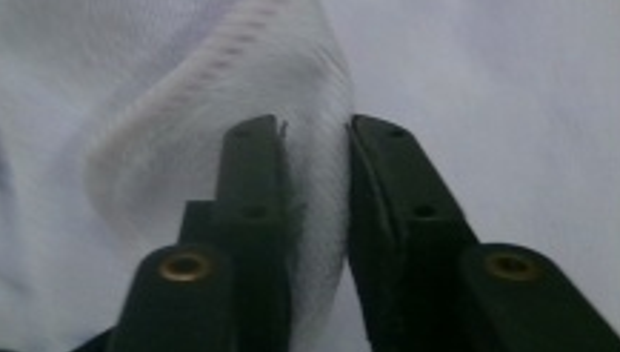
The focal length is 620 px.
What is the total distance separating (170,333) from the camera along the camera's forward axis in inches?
2.40

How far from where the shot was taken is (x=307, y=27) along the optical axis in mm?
111

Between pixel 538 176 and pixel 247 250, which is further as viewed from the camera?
pixel 538 176

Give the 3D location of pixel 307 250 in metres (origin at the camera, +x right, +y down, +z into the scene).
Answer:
(-0.001, 0.011, 0.096)

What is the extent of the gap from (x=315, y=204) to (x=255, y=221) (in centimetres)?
2.2

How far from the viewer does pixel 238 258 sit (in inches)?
3.01

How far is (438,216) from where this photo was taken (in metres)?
0.077

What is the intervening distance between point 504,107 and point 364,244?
0.125 m

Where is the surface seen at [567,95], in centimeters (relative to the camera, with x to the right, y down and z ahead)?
(8.3, -2.6, 20.7)

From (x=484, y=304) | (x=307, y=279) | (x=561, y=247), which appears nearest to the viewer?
(x=484, y=304)

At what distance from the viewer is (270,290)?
0.076 meters

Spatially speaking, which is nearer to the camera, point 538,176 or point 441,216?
point 441,216

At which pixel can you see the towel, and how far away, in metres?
(150, 1), 0.114 metres

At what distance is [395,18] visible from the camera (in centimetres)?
20.5

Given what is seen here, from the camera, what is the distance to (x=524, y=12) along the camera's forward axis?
0.220 metres

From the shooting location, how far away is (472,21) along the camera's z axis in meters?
0.215

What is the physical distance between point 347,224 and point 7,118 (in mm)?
85

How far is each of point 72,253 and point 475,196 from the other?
111 millimetres
